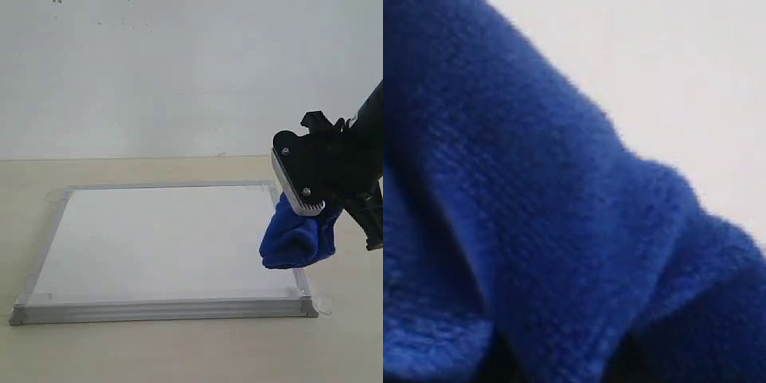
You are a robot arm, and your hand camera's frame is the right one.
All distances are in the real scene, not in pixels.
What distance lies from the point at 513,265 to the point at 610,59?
0.182m

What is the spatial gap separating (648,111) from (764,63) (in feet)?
0.185

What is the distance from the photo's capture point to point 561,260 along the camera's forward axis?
0.088 meters

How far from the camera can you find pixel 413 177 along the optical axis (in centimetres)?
9.2

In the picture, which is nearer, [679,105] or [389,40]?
[389,40]

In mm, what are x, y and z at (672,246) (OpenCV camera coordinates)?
(14, 8, 99)

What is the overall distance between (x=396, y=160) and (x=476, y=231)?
0.046 feet

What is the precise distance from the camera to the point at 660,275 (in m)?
0.099

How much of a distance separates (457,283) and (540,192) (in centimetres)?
1.7

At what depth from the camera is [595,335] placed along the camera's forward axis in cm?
8.8

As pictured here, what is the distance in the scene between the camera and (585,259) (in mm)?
89

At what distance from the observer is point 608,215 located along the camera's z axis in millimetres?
92

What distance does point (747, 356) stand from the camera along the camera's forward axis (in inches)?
4.04

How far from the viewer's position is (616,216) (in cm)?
9.3

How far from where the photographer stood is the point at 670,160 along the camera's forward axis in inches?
11.16

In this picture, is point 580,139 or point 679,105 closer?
point 580,139

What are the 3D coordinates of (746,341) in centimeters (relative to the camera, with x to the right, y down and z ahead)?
(2.4, 2.1, 10.3)

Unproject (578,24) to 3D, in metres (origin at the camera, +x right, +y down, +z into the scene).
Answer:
(0.001, -0.058, 0.251)

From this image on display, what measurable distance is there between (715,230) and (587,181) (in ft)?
0.078

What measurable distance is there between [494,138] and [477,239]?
0.013 m
